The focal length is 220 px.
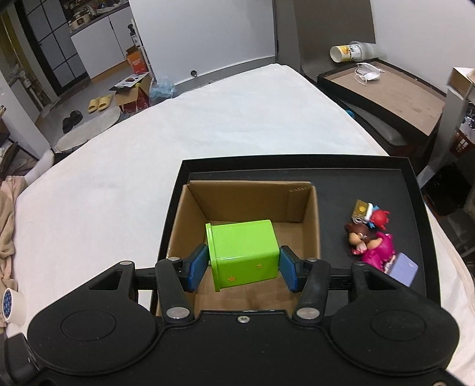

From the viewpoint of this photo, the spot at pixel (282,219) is 302 mm away.
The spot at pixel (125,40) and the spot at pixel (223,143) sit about 2391 mm from each other.
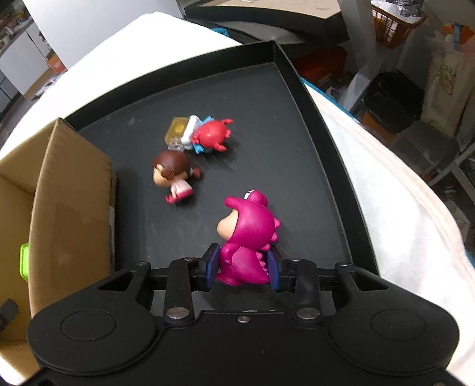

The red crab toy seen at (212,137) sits 177 mm from the camera.
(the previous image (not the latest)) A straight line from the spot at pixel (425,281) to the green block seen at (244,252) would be 317 mm long.
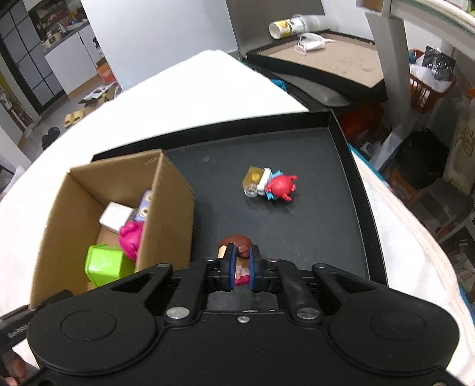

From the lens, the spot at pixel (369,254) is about 202 mm away.
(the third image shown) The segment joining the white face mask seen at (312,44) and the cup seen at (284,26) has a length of 119 mm.
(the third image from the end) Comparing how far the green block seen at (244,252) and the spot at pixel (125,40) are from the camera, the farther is the spot at pixel (125,40).
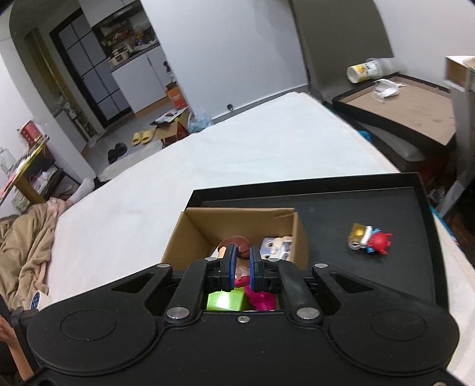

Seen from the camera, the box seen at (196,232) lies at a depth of 314 mm.
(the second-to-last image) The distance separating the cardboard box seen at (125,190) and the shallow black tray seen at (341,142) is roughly 284 mm.
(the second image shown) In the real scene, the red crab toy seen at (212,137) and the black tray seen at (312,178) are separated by 90 mm, point to point.
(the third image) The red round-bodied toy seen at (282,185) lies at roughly 242 mm from the camera.
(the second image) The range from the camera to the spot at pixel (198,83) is 233 mm.
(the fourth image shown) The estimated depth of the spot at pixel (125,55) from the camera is 1926 mm.
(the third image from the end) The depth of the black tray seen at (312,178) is 180 mm.
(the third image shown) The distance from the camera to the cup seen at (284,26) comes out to 540 mm.
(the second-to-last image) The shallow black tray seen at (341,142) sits 266 mm from the camera.
